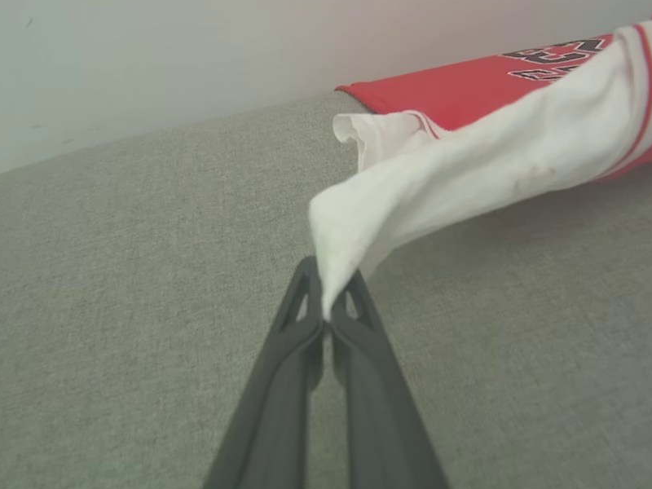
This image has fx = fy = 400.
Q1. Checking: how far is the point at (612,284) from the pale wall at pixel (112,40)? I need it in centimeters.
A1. Approximately 49.4 cm.

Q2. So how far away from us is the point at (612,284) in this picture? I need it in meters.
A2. I'd estimate 0.162 m.

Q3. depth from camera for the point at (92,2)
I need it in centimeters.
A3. It's 39.5 cm away.

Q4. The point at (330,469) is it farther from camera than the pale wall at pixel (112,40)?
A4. no

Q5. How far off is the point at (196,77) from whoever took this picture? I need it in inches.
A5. It's 18.3 in away.

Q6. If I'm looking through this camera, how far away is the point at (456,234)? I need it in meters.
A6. Its depth is about 0.190 m.

